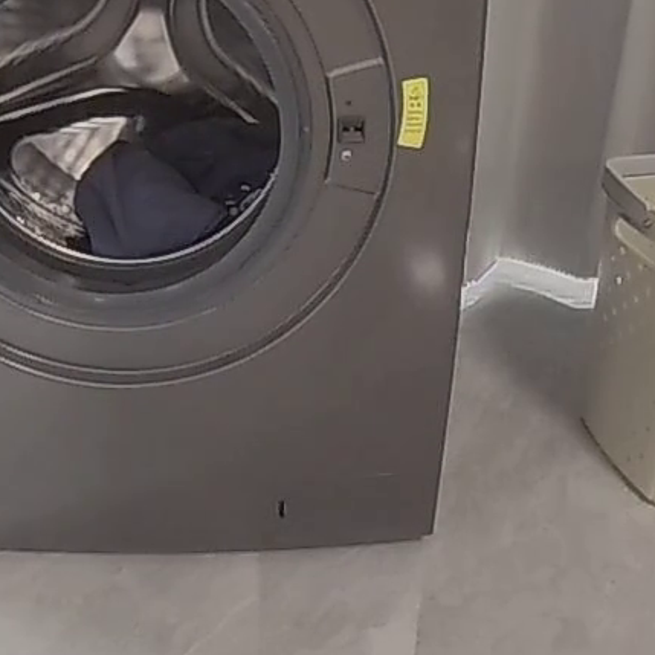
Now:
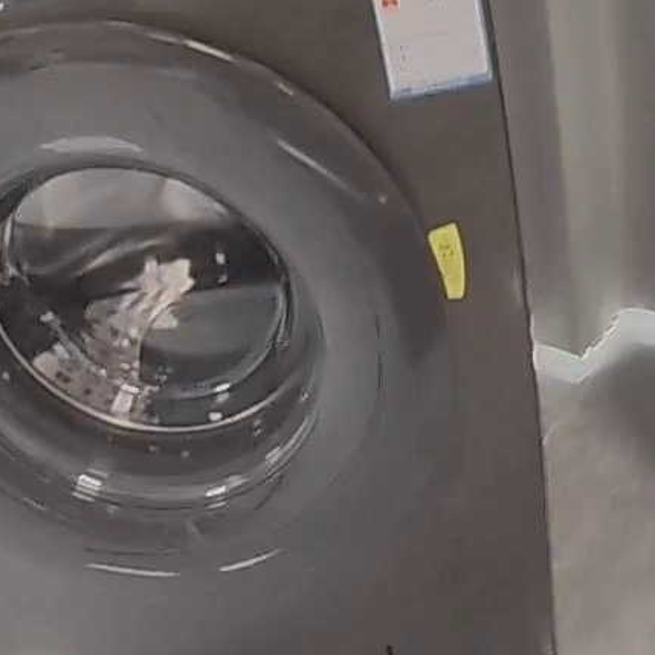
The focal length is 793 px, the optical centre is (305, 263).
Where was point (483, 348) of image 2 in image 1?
[426, 202]
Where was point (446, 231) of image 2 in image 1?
[417, 82]
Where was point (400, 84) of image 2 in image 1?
out of view
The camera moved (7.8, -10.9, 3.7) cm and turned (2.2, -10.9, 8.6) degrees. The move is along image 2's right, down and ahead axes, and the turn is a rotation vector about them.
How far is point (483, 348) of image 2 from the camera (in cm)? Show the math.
In image 1: (426, 202)
Lens distortion: small
With the camera's turn undone = (426, 202) rotated by (-2.2, 10.9, -8.6) degrees = (577, 200)
Disparity in y = 200 - 348 = -148 px
Pixels from centre = 200 - 263 = -63 px
Depth = (focal length * move down - pixels from centre * move ahead) / disparity = (793 * (-10.9) - (-63) * 3.7) / (-148) = (-8643.7 - (-233.1)) / (-148) = -8410.6 / (-148) = 56.8 cm
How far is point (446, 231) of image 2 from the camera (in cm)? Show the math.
In image 1: (417, 82)
Lens distortion: small
With the camera's turn undone = (417, 82) rotated by (-2.2, 10.9, -8.6) degrees = (547, 80)
Disparity in y = 80 - 231 = -151 px
Pixels from centre = 80 - 263 = -183 px
Depth = (focal length * move down - pixels from centre * move ahead) / disparity = (793 * (-10.9) - (-183) * 3.7) / (-151) = (-8643.7 - (-677.1)) / (-151) = -7966.6 / (-151) = 52.8 cm
